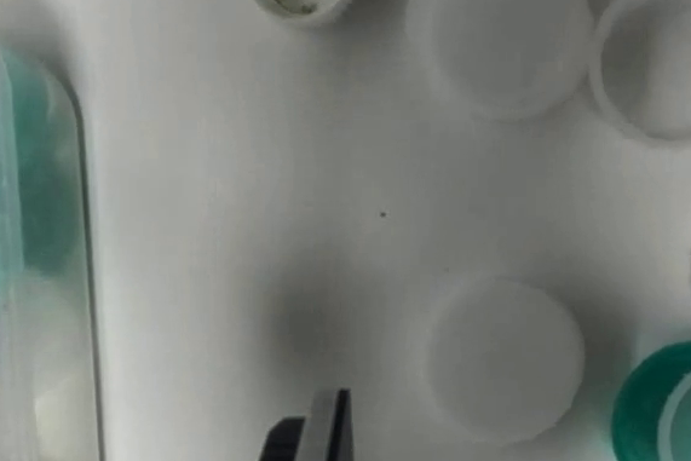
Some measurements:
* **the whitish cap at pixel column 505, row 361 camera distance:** 19.6 cm
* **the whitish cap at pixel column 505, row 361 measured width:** 3.9 cm
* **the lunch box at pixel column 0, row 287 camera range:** 17.6 cm
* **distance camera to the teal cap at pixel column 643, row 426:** 19.1 cm
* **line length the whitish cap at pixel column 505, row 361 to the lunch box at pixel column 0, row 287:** 11.3 cm
